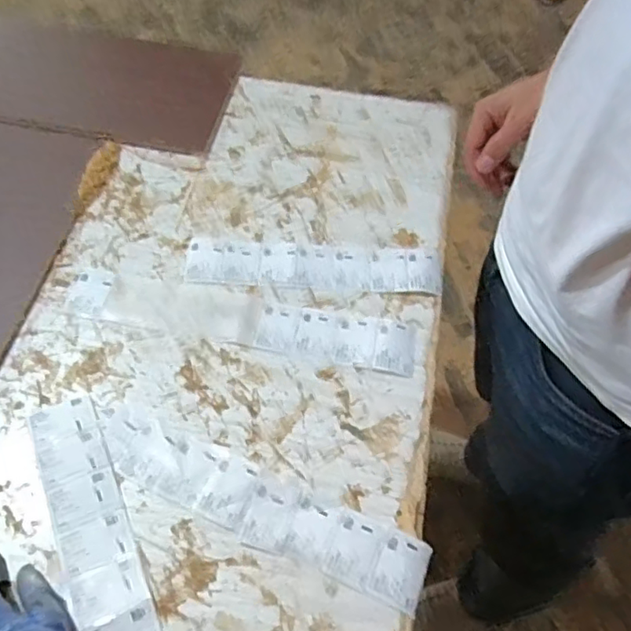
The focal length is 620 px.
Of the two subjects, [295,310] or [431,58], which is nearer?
[295,310]

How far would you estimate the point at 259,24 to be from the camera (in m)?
2.432

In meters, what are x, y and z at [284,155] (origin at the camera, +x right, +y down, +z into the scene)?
(-0.041, -0.210, 0.816)

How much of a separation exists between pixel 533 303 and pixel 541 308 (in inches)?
0.64

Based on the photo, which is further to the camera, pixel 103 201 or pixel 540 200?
pixel 103 201

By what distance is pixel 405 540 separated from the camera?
548mm

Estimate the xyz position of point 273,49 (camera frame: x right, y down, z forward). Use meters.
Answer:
(-0.159, -1.010, 2.351)

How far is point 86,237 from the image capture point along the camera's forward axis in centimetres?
72.8

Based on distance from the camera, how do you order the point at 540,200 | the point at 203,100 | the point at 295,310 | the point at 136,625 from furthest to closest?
the point at 203,100, the point at 295,310, the point at 540,200, the point at 136,625

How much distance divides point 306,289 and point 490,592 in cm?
78.2

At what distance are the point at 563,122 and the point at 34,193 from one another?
1.987 feet

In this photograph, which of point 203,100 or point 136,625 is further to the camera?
point 203,100

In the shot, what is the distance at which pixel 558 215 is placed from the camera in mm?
529

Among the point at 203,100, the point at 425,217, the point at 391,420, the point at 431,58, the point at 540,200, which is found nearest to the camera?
the point at 540,200

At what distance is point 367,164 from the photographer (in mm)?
808

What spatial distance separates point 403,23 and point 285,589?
2339mm

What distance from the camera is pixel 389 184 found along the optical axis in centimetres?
78.9

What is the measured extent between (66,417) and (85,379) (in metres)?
0.043

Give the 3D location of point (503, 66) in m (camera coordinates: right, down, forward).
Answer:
(0.684, -0.907, 2.257)

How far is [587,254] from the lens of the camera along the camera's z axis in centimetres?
49.6

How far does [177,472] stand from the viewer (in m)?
0.573

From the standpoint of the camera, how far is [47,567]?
524 millimetres

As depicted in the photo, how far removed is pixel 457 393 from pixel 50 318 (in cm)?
112.2
